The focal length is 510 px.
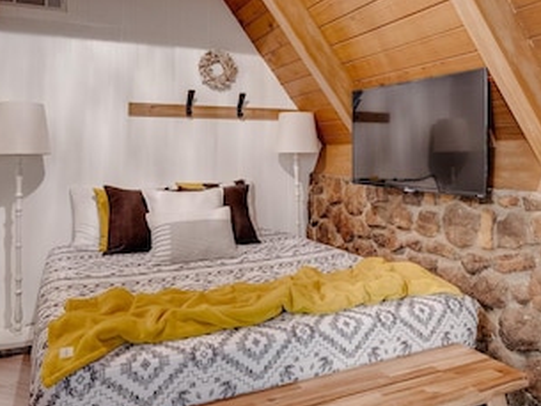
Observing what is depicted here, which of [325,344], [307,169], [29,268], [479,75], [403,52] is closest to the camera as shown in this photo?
[325,344]

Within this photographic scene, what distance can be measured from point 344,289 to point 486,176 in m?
0.96

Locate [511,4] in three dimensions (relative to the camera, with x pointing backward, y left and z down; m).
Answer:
(-1.95, -0.98, -0.81)

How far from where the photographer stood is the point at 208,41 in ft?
12.5

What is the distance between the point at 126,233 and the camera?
3.18 meters

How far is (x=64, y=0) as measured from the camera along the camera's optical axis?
11.1 ft

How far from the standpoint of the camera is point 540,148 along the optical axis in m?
2.18

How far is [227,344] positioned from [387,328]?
2.15 feet

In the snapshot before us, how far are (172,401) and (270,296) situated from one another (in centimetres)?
49

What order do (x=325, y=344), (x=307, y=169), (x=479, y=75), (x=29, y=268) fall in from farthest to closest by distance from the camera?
(x=307, y=169), (x=29, y=268), (x=479, y=75), (x=325, y=344)

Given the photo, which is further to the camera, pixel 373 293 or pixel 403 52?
pixel 403 52

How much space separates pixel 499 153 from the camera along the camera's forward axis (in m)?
2.53

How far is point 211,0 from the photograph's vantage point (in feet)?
12.5

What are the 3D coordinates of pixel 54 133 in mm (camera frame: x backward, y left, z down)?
(-3462, 1456, -479)

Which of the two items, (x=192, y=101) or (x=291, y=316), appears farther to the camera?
(x=192, y=101)

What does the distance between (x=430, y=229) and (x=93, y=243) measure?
2.09m

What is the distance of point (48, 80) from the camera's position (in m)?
3.41

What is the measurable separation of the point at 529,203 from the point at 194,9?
8.89 feet

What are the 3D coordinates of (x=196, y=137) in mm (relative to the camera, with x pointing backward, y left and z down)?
(-3850, 562, -510)

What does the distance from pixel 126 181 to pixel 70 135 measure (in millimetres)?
494

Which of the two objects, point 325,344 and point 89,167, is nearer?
point 325,344

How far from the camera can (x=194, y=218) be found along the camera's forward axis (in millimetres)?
3039

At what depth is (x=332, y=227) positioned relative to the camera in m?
4.02
